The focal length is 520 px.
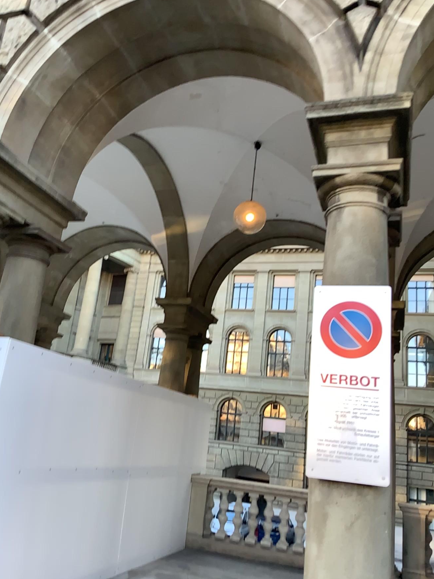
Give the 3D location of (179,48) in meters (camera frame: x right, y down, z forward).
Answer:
(-0.33, -2.17, 4.68)

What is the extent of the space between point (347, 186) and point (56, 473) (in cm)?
352

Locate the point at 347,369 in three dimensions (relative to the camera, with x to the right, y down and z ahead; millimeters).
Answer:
(684, 420, 2749)

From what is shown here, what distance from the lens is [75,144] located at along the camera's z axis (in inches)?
196

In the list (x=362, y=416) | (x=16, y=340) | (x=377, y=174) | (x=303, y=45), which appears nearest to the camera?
(x=362, y=416)

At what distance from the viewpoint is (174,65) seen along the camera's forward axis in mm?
4808

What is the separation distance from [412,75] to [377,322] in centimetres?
209

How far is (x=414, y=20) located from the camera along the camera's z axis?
3297mm

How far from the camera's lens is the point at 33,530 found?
441cm

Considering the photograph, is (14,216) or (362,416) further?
(14,216)

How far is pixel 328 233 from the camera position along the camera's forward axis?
3179 millimetres

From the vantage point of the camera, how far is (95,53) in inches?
177

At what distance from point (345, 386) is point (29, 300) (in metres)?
3.09

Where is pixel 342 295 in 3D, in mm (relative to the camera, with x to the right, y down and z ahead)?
(687, 33, 2862)

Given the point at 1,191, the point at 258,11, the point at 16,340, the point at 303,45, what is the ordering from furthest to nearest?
the point at 16,340, the point at 1,191, the point at 258,11, the point at 303,45

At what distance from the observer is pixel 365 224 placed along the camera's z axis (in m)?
3.08

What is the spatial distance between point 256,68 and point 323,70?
54.3 inches

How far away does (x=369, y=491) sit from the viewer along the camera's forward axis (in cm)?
264

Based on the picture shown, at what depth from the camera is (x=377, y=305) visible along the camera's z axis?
2.78 m

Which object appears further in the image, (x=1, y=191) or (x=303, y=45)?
(x=1, y=191)

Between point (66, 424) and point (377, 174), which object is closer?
point (377, 174)

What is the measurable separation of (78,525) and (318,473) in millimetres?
3166

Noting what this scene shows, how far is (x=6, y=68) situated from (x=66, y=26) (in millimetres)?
622
